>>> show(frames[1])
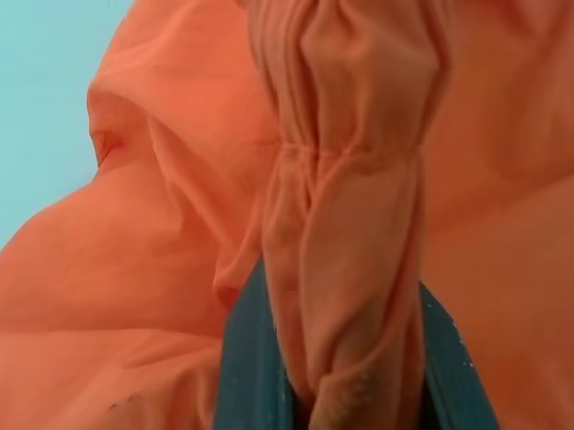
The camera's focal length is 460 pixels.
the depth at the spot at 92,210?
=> 13.0 cm
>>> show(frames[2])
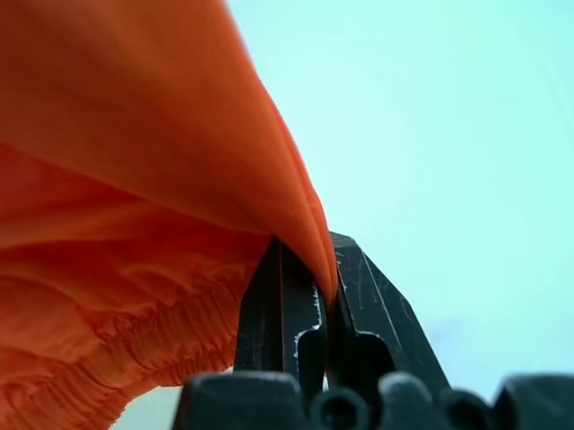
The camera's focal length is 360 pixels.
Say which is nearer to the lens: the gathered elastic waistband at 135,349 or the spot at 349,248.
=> the spot at 349,248
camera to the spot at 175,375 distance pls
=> 11.5 cm
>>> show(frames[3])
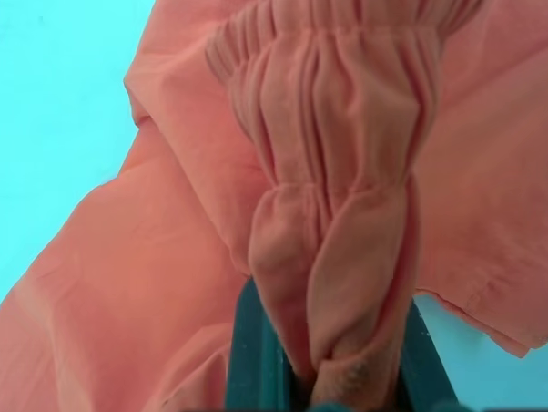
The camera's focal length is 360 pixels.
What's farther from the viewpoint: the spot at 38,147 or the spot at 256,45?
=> the spot at 38,147
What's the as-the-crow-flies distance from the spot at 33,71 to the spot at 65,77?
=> 2.9 cm
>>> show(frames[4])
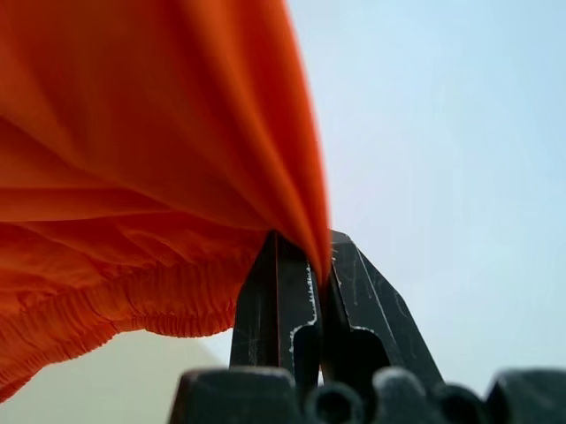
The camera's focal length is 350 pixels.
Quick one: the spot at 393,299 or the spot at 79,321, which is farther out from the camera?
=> the spot at 79,321
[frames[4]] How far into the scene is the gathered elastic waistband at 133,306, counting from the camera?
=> 12.4 cm
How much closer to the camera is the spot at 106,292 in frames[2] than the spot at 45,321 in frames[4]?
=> 2.5 cm
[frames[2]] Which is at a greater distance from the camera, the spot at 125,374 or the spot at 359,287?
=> the spot at 125,374
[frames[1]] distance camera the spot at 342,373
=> 6.1 cm
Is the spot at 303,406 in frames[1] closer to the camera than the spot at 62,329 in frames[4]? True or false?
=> true
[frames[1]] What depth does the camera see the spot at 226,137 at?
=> 10.4 cm
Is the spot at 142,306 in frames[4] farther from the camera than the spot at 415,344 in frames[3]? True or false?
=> true
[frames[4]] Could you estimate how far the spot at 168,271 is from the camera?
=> 11.7 cm
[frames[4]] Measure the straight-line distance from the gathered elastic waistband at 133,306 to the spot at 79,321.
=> 2.5 cm
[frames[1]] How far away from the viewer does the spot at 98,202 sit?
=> 13.1 cm
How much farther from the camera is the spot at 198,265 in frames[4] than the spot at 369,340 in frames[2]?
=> 5.1 cm
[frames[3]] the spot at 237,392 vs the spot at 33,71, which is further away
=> the spot at 33,71
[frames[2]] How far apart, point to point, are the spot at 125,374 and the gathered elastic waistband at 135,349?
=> 1.1 cm
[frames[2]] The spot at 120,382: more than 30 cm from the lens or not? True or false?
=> false
